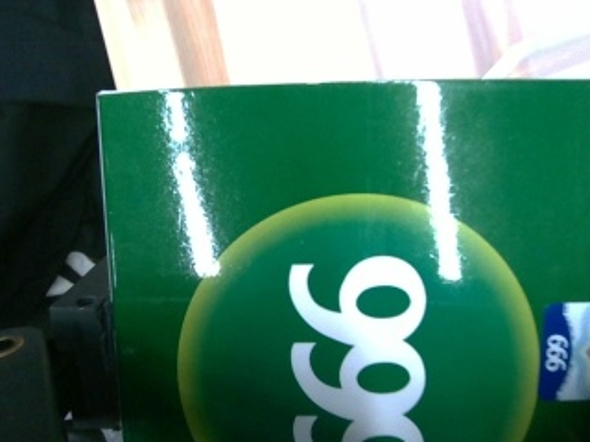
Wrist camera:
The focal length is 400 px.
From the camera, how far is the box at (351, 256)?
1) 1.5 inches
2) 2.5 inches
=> 2) 2.5 inches
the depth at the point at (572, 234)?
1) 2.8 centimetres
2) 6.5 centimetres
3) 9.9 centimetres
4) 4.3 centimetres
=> 2) 6.5 centimetres
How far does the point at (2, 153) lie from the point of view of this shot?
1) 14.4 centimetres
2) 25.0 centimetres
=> 2) 25.0 centimetres
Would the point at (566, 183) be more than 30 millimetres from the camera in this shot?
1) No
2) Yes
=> 2) Yes
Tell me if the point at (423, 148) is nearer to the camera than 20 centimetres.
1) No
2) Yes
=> 2) Yes
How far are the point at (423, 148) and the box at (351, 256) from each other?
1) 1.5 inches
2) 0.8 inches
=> 2) 0.8 inches
